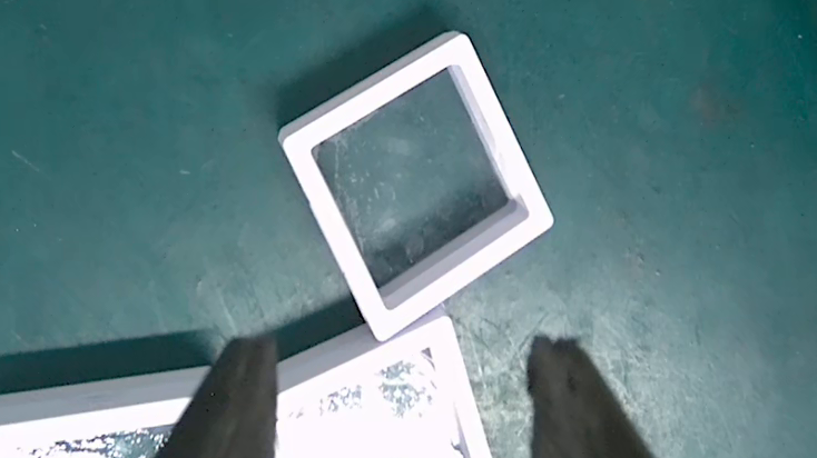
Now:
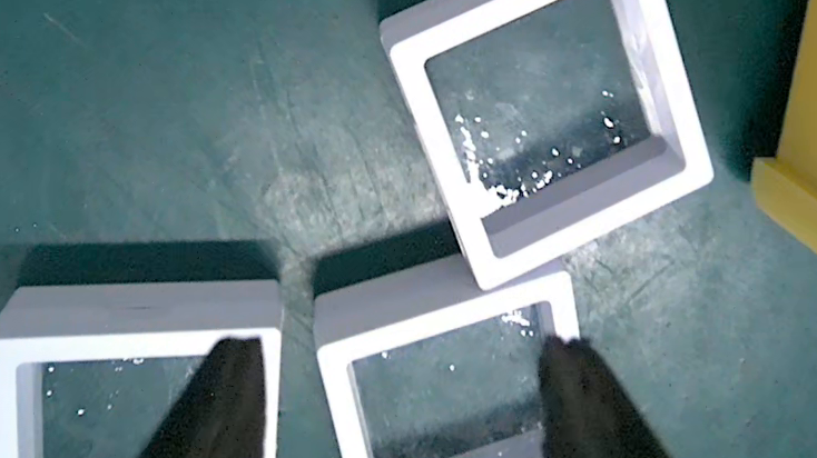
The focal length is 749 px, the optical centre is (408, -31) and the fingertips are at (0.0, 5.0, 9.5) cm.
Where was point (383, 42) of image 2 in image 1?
[281, 144]
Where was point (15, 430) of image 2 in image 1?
out of view
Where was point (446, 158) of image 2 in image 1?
[339, 231]
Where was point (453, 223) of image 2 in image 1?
[348, 283]
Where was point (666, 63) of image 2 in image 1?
[499, 133]
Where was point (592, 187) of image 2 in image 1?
[463, 244]
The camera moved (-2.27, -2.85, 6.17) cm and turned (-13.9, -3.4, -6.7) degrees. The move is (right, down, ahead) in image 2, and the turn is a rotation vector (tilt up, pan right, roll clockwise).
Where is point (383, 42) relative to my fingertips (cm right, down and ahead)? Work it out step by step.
Same point in image 1: (281, 144)
Lens distortion: small, but non-square pixels can throw off triangulation
Depth by eye ≈ 18.3 cm
Right of the camera = (x - centre x) × depth / focal length = (383 - 408) × 18.3 / 749 = -0.6 cm
Down from the camera = (y - centre y) × depth / focal length = (42 - (-31)) × 18.3 / 749 = 1.8 cm
Offset = (right, down, depth) - fingertips = (-0.6, 1.8, 18.3) - (0.0, 5.0, 9.5) = (-0.6, -3.2, 8.8) cm
Between the fingers? no
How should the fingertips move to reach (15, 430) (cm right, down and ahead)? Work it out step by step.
Same point in image 1: out of view, so can't triangulate
Depth by eye ≈ 17.7 cm
Right of the camera ≈ -9.3 cm
Down from the camera ≈ 10.3 cm
Offset = (right, down, depth) - fingertips = (-9.3, 10.3, 17.7) - (0.0, 5.0, 9.5) = (-9.3, 5.3, 8.2) cm
Between the fingers? no
